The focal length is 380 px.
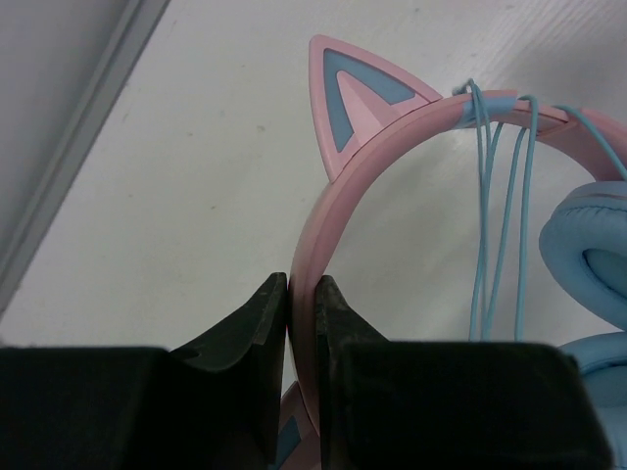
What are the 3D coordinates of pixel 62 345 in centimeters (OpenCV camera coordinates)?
(-33.4, 14.8, 50.2)

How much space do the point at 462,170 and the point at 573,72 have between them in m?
0.11

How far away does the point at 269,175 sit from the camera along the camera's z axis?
387 mm

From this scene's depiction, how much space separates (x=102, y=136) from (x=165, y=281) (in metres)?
0.18

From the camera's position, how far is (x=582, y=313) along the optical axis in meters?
0.33

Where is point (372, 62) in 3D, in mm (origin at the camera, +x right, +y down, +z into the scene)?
(21, -61, 136)

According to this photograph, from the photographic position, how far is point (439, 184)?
34.4cm

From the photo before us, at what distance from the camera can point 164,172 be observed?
0.42m

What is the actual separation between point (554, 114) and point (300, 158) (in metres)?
0.25

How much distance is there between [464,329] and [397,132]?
0.28m

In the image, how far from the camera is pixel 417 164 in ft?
1.14

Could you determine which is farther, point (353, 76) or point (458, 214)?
point (458, 214)

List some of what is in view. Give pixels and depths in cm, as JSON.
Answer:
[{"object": "pink headband", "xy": [368, 164], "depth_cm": 12.8}, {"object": "pink cat ear", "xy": [358, 93], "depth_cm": 13.4}, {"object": "light blue ear cups", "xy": [588, 255], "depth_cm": 17.1}]

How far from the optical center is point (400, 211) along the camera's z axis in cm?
35.7

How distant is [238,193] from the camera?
39.9 centimetres

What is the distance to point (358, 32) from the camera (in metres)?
0.34

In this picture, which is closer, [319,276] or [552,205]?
[319,276]

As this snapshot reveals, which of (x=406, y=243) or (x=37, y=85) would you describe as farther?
(x=37, y=85)
